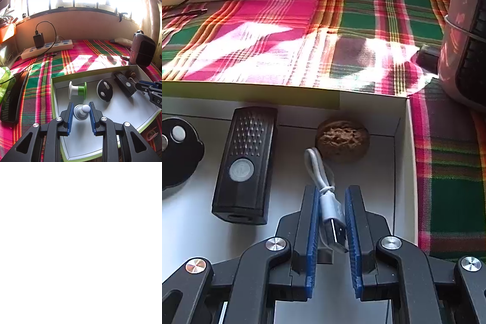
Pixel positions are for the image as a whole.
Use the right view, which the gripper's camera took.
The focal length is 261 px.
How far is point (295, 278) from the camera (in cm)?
6.8
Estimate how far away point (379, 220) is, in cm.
9.3
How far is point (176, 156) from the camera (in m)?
0.135
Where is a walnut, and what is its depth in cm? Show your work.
Location: (343, 141)
Endpoints: (315, 138), (369, 142)
Apparent size = sqrt((369 - 315)**2 + (142 - 138)**2) = 54 px
Real size ~ 2.9 cm
Depth = focal length * real size / apparent size = 261 * 2.9 / 54 = 14.0 cm
